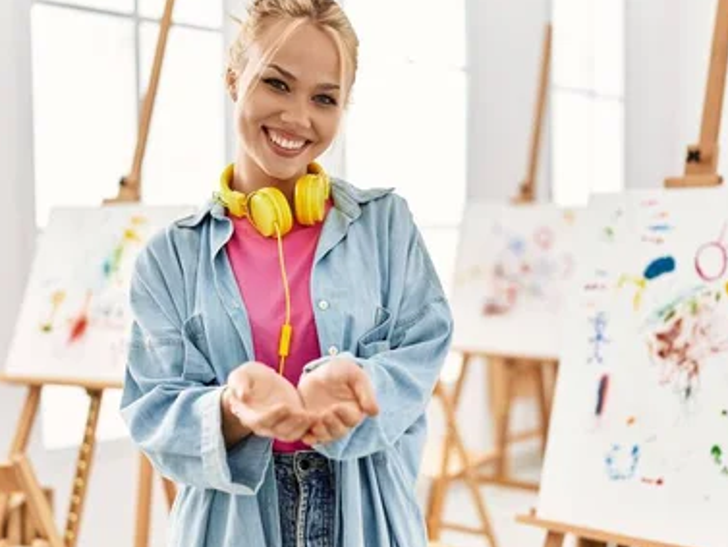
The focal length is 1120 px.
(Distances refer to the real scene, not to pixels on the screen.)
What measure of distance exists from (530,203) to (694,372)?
209 centimetres

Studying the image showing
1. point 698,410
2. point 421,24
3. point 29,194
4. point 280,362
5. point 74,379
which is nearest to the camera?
point 280,362

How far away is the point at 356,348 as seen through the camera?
1.32 m

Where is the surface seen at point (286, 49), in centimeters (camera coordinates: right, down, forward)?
(-9, -26, 132)

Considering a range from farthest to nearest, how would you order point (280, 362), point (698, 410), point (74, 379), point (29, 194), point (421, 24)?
point (421, 24) → point (29, 194) → point (74, 379) → point (698, 410) → point (280, 362)

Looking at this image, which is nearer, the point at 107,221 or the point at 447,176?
the point at 107,221

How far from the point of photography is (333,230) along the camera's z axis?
54.0 inches

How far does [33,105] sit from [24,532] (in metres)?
1.25

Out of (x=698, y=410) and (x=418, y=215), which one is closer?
(x=698, y=410)

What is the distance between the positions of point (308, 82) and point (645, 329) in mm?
1119

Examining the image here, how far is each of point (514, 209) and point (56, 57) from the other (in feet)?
5.56

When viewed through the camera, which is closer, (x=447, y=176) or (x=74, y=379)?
(x=74, y=379)

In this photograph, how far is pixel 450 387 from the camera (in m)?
4.74

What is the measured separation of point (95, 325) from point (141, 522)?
0.52 meters

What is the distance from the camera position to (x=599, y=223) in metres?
2.36

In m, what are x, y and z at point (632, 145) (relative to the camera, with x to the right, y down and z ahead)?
(1.42, -0.68, 5.89)

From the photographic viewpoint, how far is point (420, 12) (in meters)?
4.61

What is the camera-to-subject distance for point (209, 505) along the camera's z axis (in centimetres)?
133

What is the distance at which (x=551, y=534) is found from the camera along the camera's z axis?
2.18m

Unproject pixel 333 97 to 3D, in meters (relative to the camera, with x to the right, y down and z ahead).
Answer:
(-0.04, -0.22, 1.38)

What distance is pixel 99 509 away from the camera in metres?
3.51

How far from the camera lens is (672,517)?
80.1 inches

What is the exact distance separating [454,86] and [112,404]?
2023 mm
